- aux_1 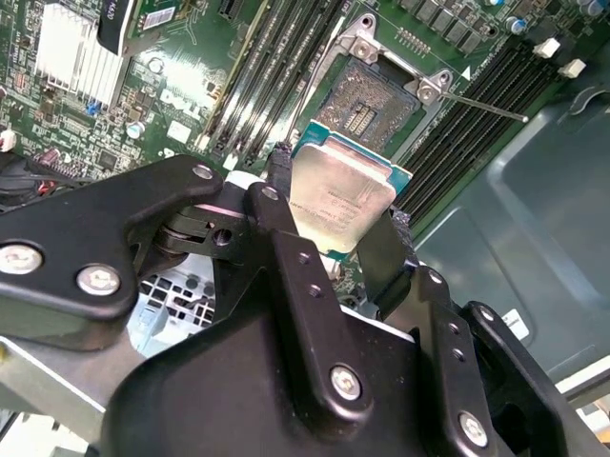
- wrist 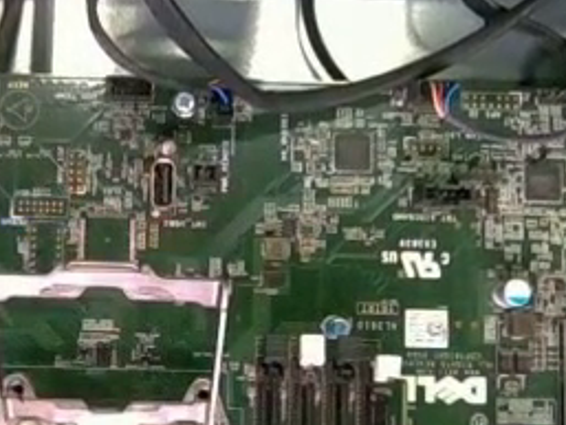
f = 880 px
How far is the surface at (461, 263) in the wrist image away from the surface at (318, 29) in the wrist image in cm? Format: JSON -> {"estimate_cm": 8.7}
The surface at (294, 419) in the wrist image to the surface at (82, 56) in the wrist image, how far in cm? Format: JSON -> {"estimate_cm": 13.2}
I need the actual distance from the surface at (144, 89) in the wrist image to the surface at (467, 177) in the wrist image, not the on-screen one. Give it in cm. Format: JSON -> {"estimate_cm": 10.2}
